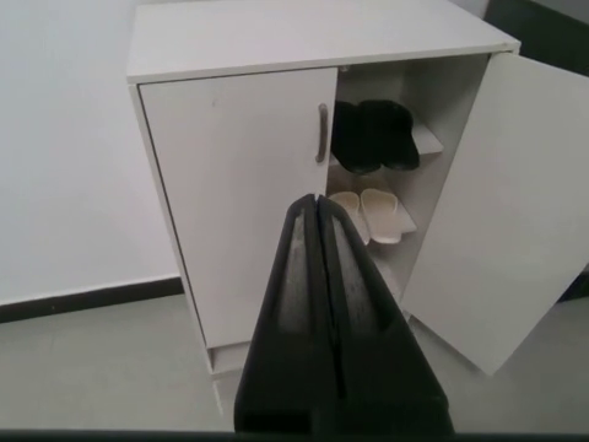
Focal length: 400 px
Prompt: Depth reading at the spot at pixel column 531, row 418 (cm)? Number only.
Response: 109.9

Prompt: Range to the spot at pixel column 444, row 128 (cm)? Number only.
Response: 83.7

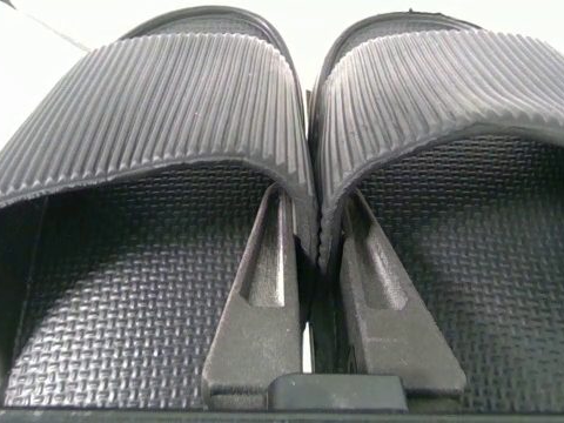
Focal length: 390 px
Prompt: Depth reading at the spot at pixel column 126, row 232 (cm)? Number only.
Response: 10.9

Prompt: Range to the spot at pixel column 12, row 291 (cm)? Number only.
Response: 9.5

